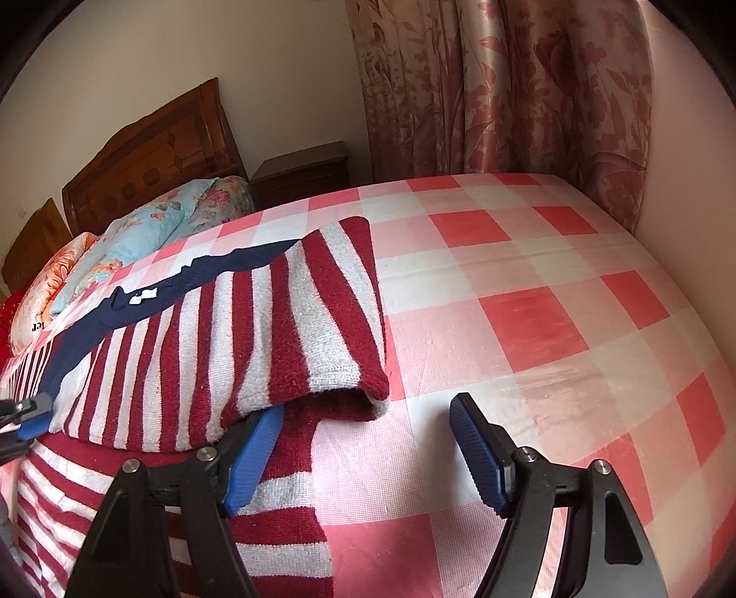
Depth-wise, which is further back, the point at (402,275) or the point at (499,459)? Reply in plain English.
Measured from the camera, the farther of the point at (402,275) and the point at (499,459) is the point at (402,275).
Would you say the point at (422,300) is behind the point at (355,182), depth-wise, from the camera's view? Answer yes or no.
no
Quick one: depth of the point at (241,129)? Reply in plain English.
From the lens, the point at (241,129) is about 46.7 in away.
Quick one: depth of the point at (555,397)? Reply in plain English.
From the lens, the point at (555,397) is about 4.5 in away.
From the camera, how far is the point at (411,240)? Reply in plain English.
The distance between the lens and the point at (411,240) is 8.4 in.
Between the point at (411,240) and the point at (355,182), what's the distance? Reply in plain English.
The segment joining the point at (411,240) and the point at (355,182) has a length of 59.9 in.
Estimate how far the point at (241,129) lies from the point at (402,275) in the physical scene. Reply in plain English.
The actual distance between the point at (402,275) and the point at (241,129) is close to 62.7 in.
Now find how far the point at (499,459) is from the point at (422,300). Reply in plain English.
Straight-line distance, the point at (422,300) to the point at (499,459): 4.5 in.
